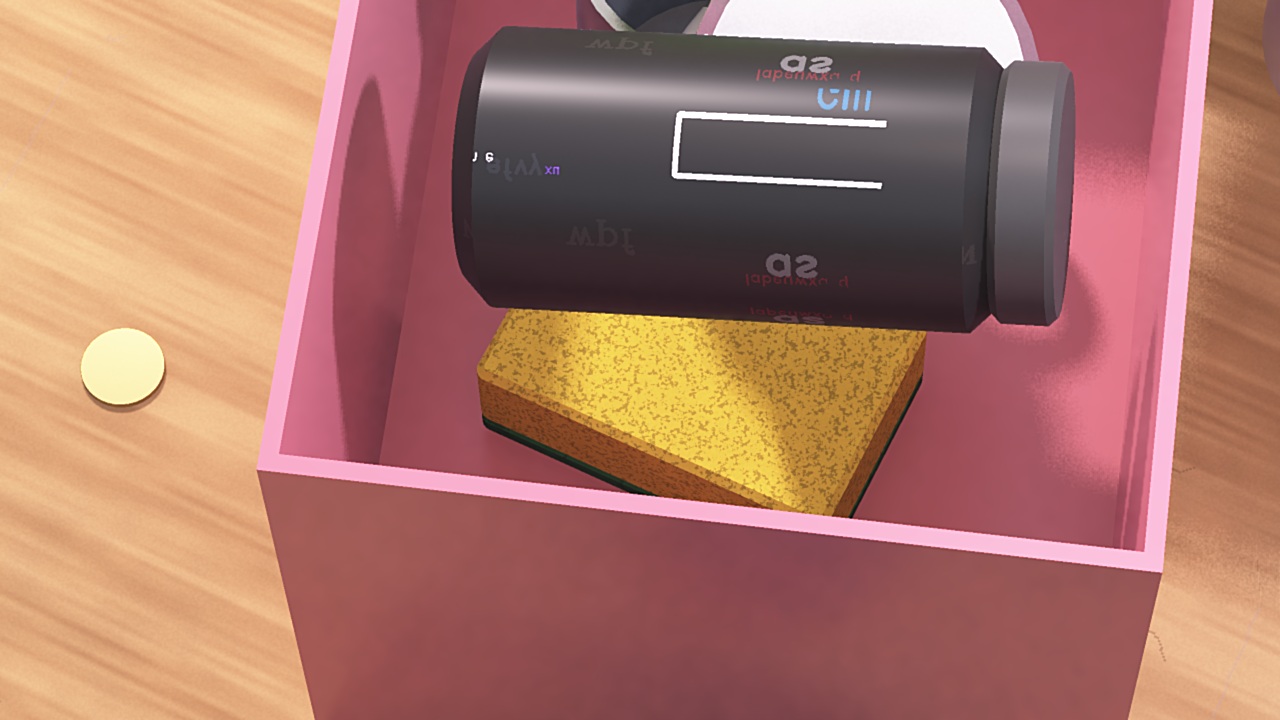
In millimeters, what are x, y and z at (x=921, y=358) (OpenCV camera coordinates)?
(72, 0, 1171)

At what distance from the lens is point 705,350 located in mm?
1157

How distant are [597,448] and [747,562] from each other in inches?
5.88

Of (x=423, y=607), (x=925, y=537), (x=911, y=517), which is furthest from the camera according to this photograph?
(x=911, y=517)

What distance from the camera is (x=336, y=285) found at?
107.0 cm

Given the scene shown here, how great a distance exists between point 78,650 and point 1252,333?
31.8 centimetres

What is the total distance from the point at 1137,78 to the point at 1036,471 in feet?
0.392

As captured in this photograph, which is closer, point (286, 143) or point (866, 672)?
point (866, 672)

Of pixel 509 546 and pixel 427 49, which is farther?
pixel 427 49

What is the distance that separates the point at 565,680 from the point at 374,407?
0.105 meters

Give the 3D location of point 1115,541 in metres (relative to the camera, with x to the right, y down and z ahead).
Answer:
(0.121, 0.046, 1.158)

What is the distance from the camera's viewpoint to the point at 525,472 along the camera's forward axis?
1186 millimetres

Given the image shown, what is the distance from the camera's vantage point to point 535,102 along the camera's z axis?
1.031 m

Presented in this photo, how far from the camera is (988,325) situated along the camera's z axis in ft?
3.942

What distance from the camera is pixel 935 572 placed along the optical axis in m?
1.009

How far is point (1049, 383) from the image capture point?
1.194m

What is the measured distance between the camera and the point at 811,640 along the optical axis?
105.6 centimetres

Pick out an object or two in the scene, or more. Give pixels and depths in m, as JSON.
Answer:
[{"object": "sponge", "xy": [704, 404], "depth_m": 1.151}]
